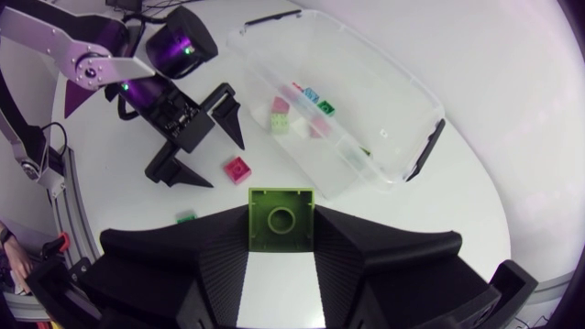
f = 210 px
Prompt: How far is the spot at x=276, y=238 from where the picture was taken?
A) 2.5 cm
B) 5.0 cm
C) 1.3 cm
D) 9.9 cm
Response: D

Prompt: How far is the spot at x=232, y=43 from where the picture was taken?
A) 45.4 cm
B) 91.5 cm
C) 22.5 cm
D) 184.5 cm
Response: C

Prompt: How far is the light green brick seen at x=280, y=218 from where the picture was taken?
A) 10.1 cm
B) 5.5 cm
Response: A

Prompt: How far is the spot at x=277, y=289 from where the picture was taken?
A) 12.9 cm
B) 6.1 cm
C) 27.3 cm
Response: C

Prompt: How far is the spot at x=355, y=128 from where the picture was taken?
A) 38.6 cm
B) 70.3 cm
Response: A

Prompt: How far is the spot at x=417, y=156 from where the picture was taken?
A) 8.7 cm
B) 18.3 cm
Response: B

